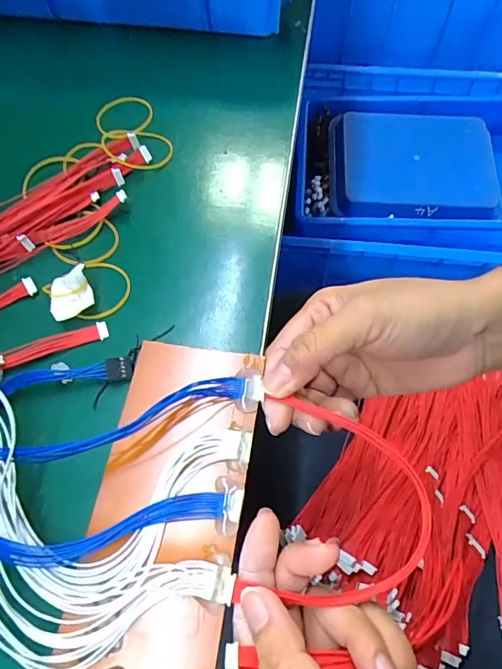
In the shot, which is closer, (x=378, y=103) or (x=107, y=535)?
(x=107, y=535)

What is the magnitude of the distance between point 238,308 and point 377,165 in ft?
1.83

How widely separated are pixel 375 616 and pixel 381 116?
30.44 inches

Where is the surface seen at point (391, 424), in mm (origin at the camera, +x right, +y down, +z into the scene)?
(108, 70, 354)

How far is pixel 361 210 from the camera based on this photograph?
71.5cm

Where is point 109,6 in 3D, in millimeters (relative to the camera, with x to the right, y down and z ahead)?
(-124, -288, 402)

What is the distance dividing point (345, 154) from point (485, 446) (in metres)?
0.55

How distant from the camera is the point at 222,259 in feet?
0.99

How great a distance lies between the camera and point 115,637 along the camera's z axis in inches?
7.96

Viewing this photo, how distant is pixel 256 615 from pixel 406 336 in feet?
0.48

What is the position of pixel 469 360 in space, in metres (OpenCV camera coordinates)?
(0.120, 0.014, 0.252)

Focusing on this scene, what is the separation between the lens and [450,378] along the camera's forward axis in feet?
0.85

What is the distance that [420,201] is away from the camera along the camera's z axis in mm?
713

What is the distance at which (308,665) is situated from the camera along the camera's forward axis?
178 mm

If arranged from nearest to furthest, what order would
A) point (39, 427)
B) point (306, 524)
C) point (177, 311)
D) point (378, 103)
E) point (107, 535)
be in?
point (107, 535) → point (39, 427) → point (177, 311) → point (306, 524) → point (378, 103)

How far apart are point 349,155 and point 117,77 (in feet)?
1.47

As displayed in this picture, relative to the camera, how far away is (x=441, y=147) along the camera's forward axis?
2.470 ft

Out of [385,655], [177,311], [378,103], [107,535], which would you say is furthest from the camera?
[378,103]

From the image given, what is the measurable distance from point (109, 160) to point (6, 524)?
0.25 m

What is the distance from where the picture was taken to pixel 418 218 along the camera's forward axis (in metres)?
0.71

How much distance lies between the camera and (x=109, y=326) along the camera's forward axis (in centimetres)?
28.4

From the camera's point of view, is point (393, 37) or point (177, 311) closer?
point (177, 311)

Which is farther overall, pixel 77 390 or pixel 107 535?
pixel 77 390
